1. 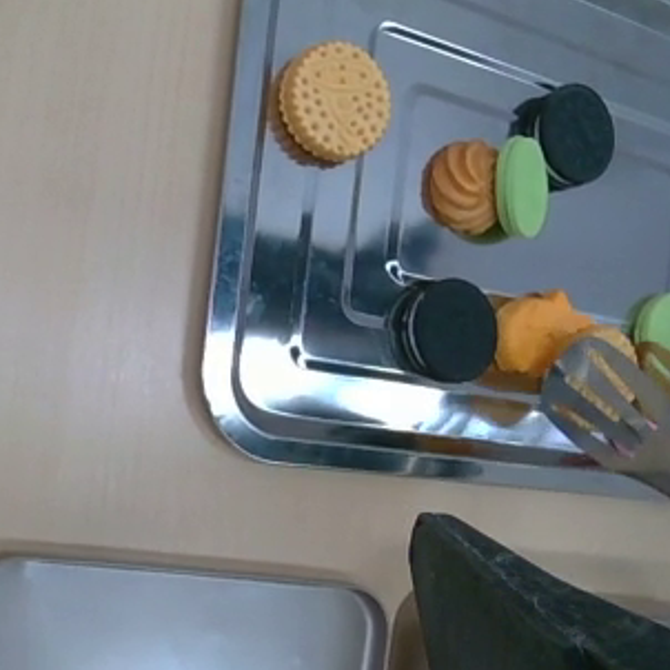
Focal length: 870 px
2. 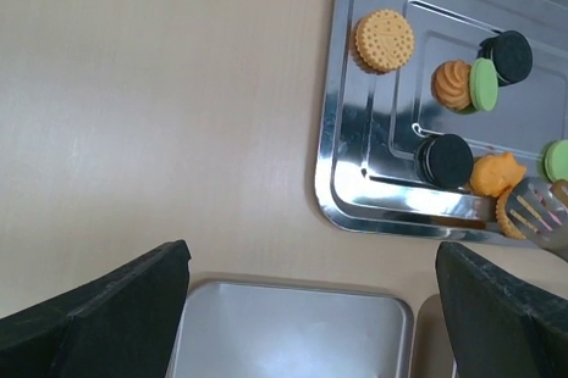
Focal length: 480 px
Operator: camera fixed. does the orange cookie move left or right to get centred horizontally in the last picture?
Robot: Left
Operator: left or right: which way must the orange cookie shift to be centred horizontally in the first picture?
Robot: Left
